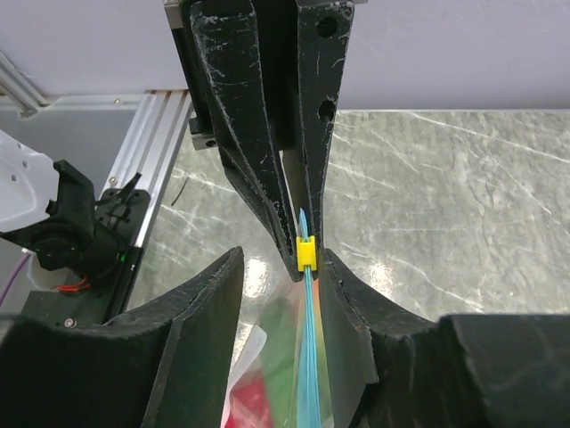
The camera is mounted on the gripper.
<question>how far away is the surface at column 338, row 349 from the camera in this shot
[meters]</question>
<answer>It's about 0.080 meters away.</answer>
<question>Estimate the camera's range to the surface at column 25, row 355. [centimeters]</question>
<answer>That's 3.4 centimeters.</answer>
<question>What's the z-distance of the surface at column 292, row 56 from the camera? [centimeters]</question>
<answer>I'd estimate 13.7 centimeters.</answer>
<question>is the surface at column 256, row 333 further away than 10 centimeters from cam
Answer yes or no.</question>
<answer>yes</answer>
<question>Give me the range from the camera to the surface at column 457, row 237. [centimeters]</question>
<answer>The camera is 40.7 centimeters from the surface at column 457, row 237.</answer>
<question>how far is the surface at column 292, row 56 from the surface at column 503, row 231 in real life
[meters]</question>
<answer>They're about 0.372 meters apart.</answer>
